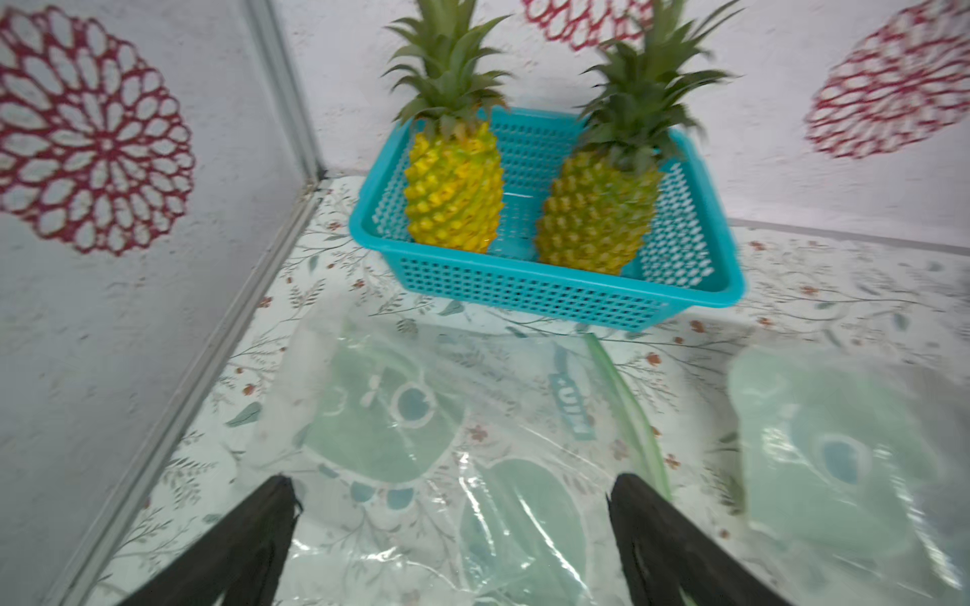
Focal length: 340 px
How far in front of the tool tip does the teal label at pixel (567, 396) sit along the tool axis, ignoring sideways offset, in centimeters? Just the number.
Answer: 19.1
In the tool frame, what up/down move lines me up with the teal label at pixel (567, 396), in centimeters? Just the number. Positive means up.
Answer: -13.8
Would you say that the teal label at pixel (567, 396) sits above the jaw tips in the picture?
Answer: yes
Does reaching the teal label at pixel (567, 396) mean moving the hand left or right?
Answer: right
